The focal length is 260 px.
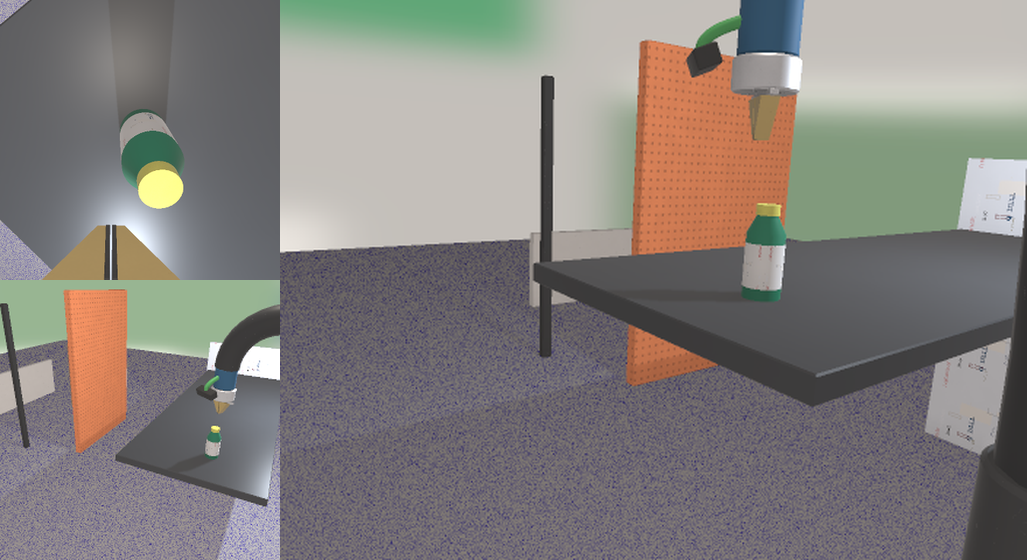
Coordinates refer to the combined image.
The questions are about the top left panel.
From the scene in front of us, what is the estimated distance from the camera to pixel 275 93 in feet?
0.926

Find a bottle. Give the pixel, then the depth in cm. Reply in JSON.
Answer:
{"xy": [151, 158], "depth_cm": 18.3}

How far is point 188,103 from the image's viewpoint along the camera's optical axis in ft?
0.908

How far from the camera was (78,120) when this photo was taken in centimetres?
27.1

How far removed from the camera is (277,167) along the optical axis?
315mm

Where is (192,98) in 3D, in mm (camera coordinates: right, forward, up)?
(54, 275, 43)

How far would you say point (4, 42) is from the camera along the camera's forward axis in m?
0.236

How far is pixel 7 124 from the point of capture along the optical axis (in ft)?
0.870

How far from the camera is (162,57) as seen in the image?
0.257 metres

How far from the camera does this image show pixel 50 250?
33.2 centimetres
